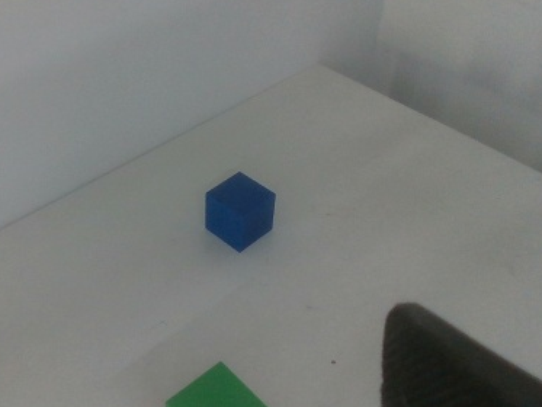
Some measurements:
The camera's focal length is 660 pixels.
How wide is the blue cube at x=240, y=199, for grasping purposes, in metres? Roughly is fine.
My estimate is 0.07 metres.
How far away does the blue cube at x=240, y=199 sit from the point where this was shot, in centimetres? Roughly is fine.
Depth: 66 centimetres.
